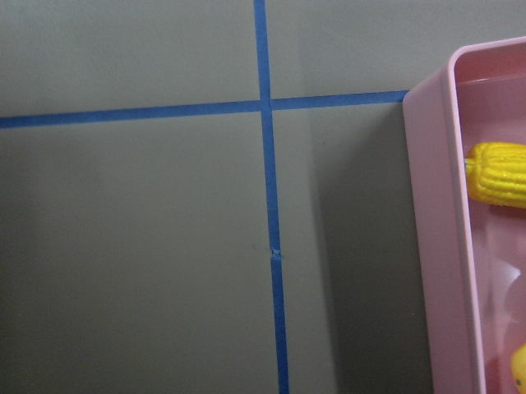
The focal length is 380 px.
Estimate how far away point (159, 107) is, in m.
0.34
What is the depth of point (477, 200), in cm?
32.4
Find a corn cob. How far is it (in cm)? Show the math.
Pixel: (496, 164)
Edges: (495, 142), (495, 204)
Apparent span = 204 - 142 = 62 px
Physical span: about 5.2 cm
Distance = focal length * physical span / apparent span = 380 * 5.2 / 62 = 31.9 cm
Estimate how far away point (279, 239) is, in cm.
35.1
